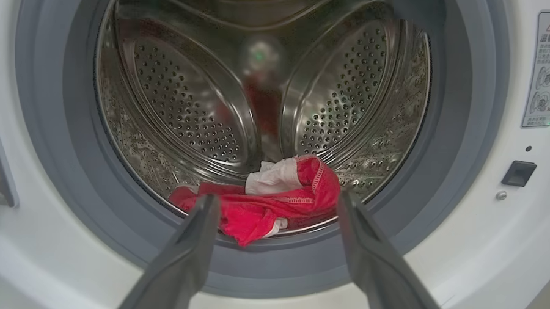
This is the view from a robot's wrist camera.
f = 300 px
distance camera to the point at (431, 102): 26.3 cm.
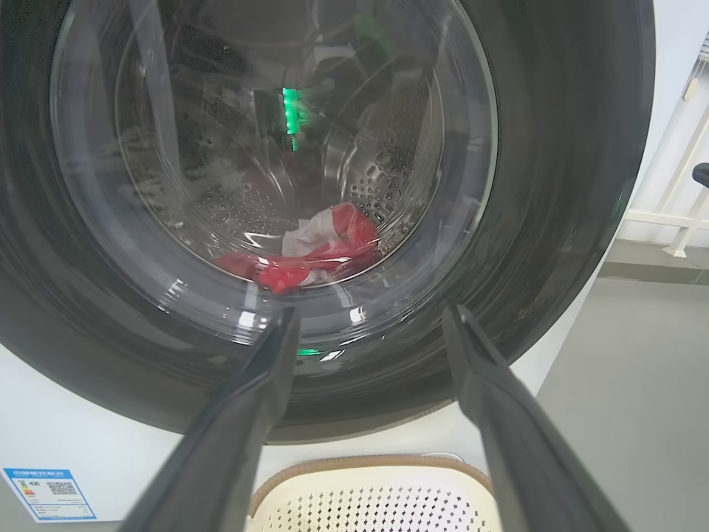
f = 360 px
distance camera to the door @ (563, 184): 26.4 cm.
